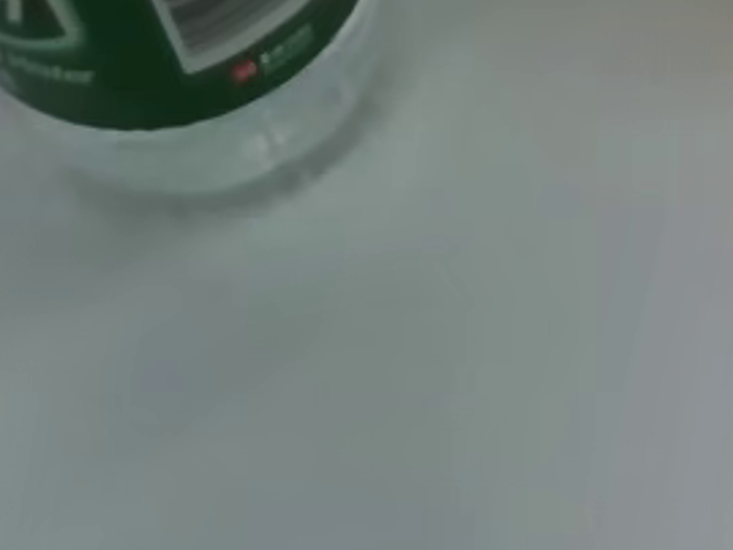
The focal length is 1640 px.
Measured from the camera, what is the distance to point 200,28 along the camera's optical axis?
184mm

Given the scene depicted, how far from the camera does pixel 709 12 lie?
0.789ft

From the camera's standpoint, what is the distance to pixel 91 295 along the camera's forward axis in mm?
234

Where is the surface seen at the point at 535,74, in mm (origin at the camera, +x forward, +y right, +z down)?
(240, 24, -29)

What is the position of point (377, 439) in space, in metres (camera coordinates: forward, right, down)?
(0.219, 0.001, 0.022)

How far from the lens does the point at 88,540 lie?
217 millimetres

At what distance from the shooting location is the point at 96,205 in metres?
0.24

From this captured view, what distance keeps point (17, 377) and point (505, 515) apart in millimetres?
72

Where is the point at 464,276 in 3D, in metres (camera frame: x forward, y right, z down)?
(0.228, 0.013, 0.000)

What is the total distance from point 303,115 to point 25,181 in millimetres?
52

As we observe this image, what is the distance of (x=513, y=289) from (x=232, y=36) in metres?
0.06

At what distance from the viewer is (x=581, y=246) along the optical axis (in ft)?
0.75

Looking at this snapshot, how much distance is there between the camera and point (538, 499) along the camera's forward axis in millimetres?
213

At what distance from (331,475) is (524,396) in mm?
28

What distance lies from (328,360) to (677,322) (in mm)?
47

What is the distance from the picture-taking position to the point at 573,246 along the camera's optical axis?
22.8 cm

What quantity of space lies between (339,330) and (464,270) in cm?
1.9

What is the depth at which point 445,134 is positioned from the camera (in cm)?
23.7
